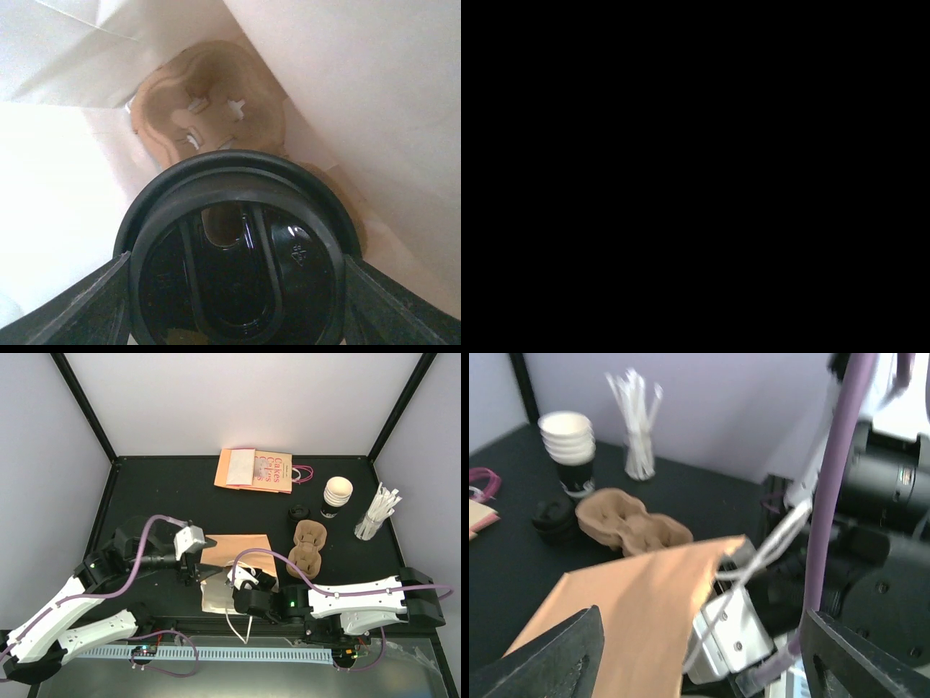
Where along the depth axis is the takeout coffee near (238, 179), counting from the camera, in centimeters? about 8.8 cm
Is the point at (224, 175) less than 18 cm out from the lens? yes
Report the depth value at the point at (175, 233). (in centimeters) about 8.7 cm
